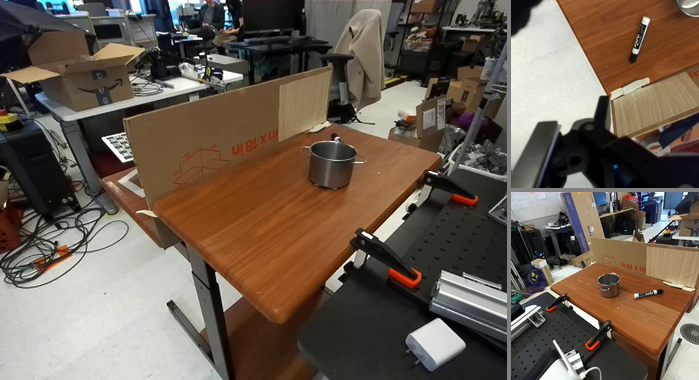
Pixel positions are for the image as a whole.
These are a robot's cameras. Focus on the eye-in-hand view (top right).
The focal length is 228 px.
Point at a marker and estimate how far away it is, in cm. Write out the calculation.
Position in the image: (639, 38)
Opposite edges: (631, 63), (647, 17)
Span in pixels = sqrt((647 - 631)**2 + (63 - 17)**2) = 49 px
Physical span ~ 12.4 cm
Depth = focal length * physical span / span in pixels = 228 * 12.4 / 49 = 57.7 cm
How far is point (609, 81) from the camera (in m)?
0.621
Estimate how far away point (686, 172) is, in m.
0.078
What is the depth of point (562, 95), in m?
1.522
